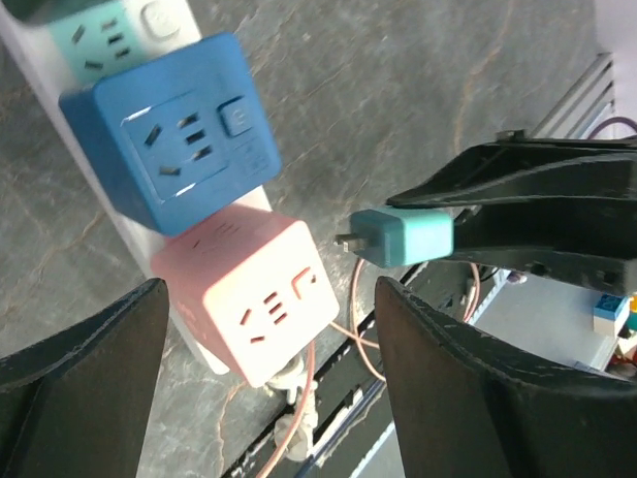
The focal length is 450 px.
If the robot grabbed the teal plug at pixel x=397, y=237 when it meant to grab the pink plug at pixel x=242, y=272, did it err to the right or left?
Right.
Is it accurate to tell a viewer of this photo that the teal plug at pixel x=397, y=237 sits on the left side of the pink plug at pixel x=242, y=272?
No.
